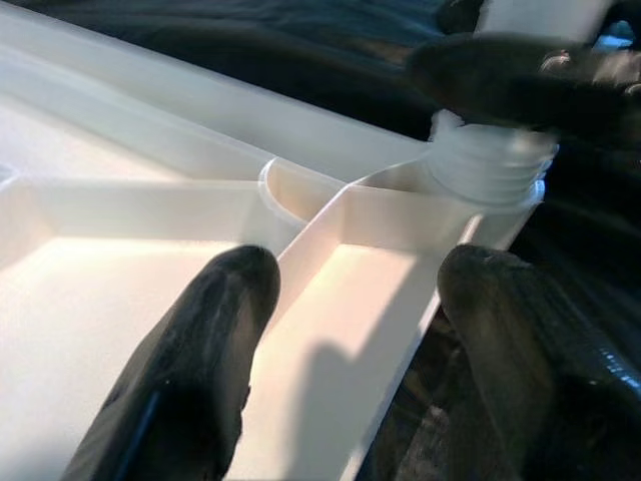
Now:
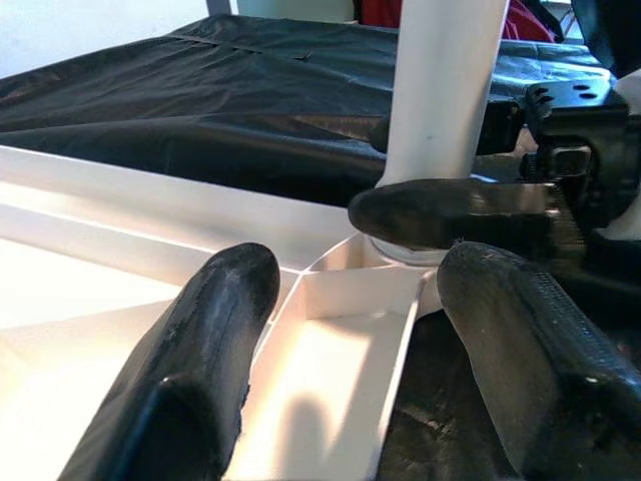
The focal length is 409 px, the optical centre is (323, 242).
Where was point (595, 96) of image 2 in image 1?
out of view
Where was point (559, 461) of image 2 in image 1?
on the gripper
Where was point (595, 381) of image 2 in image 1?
on the gripper
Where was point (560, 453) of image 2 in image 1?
on the gripper
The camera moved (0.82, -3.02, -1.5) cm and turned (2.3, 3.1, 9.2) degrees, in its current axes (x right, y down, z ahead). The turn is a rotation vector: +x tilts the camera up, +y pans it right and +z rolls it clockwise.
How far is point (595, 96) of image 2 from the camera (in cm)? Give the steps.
Same point in image 1: out of view, so can't triangulate
Estimated depth: about 14.5 cm
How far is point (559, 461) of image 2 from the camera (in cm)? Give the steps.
Same point in image 1: it moves with the camera, so can't triangulate
Estimated depth: about 6.1 cm
